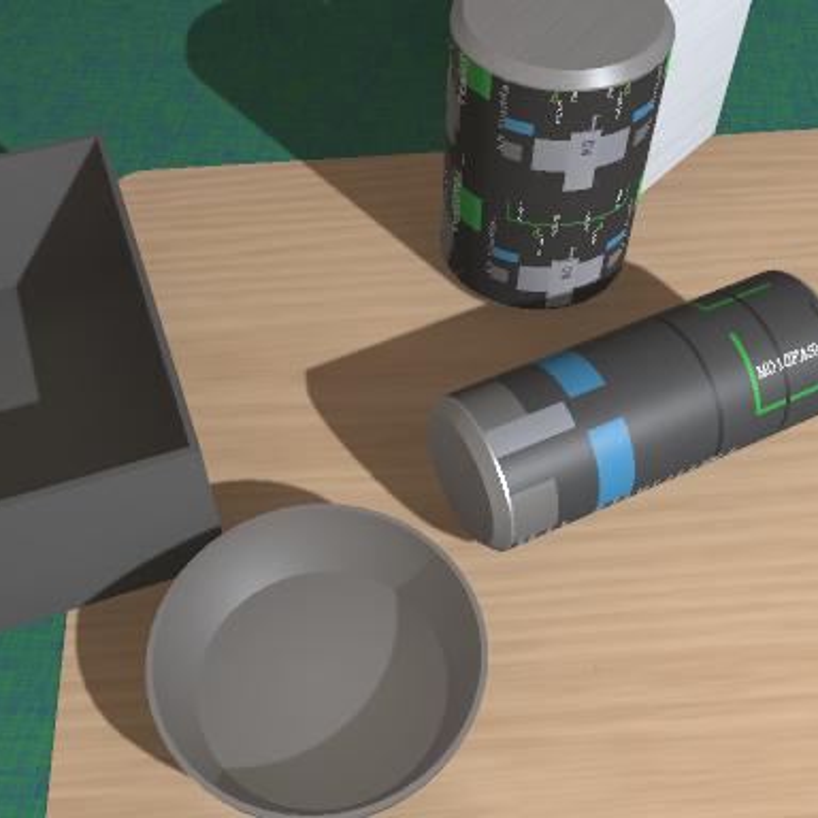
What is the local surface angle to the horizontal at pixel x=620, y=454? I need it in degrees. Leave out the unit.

57

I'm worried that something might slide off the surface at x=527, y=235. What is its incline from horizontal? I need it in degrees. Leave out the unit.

90

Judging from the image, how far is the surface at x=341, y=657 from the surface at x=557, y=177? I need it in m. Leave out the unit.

0.172

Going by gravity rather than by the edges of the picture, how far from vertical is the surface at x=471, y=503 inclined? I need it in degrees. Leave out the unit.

0

